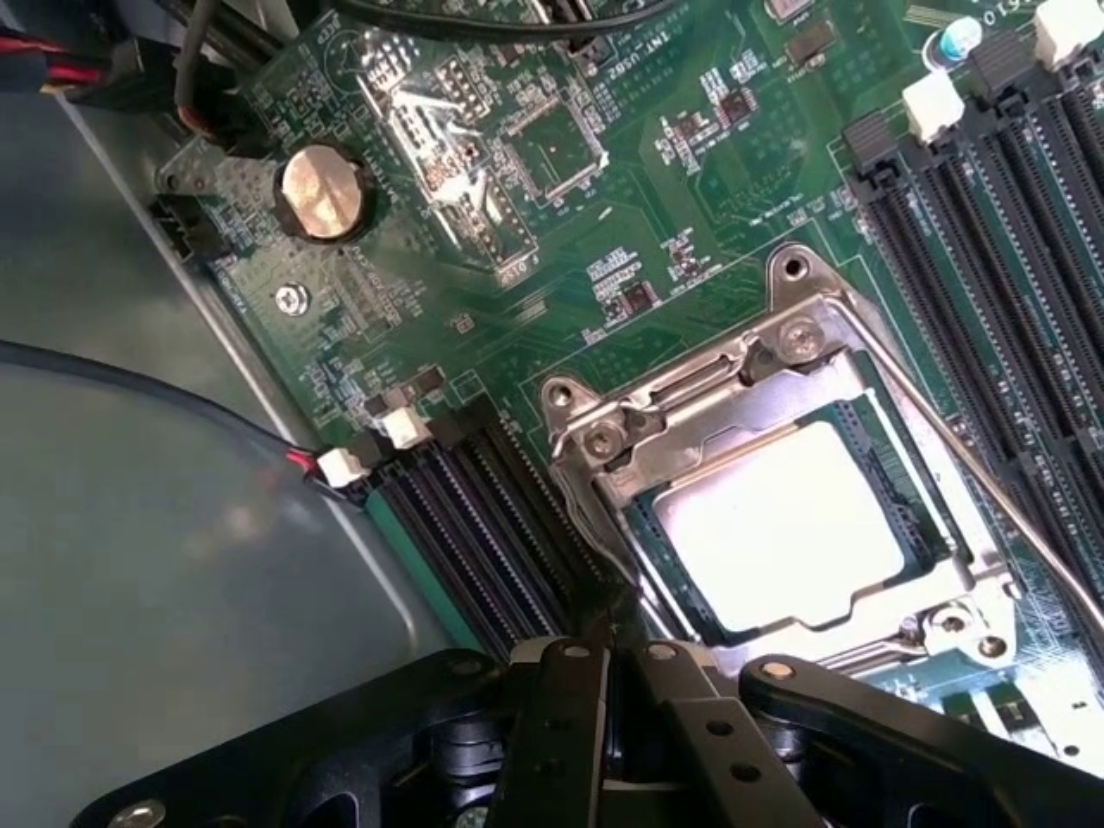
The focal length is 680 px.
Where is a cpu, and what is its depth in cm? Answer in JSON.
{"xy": [802, 523], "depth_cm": 14.3}
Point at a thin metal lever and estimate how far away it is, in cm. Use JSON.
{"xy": [1001, 501], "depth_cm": 13.5}
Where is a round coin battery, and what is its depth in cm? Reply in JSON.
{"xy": [325, 192], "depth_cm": 15.0}
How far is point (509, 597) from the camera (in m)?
0.17
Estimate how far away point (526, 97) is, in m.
0.14
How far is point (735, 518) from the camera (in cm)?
14.7
